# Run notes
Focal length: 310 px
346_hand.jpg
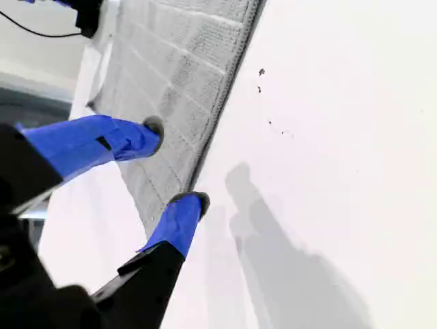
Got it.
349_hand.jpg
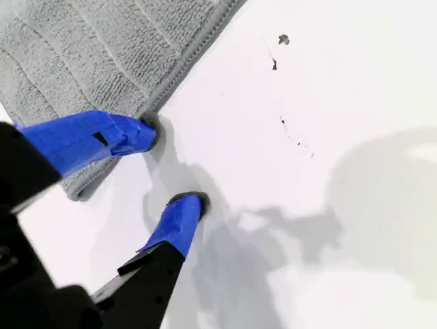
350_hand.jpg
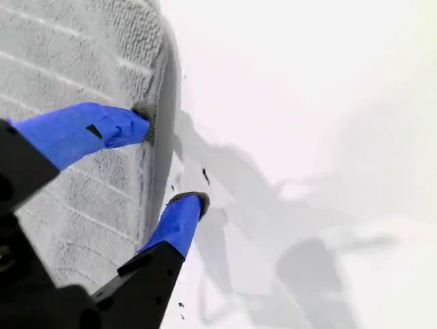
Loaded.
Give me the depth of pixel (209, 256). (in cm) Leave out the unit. 16.1
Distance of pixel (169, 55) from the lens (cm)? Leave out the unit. 12.9
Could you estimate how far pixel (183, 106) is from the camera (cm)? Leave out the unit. 13.4
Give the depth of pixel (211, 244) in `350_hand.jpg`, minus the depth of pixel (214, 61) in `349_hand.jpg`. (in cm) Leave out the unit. 3.5
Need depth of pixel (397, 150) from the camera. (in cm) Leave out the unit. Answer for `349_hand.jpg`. 10.4
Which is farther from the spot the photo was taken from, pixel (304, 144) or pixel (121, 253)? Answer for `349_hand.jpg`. pixel (121, 253)
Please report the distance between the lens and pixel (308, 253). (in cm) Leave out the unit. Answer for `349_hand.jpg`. 12.4
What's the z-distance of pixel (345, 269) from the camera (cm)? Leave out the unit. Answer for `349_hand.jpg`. 11.9
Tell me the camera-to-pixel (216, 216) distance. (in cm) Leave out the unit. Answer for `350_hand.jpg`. 14.9
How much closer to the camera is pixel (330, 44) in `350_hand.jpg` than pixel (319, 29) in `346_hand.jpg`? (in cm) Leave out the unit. 3.3
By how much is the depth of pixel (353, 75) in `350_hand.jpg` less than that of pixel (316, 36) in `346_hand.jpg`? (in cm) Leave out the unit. 3.4
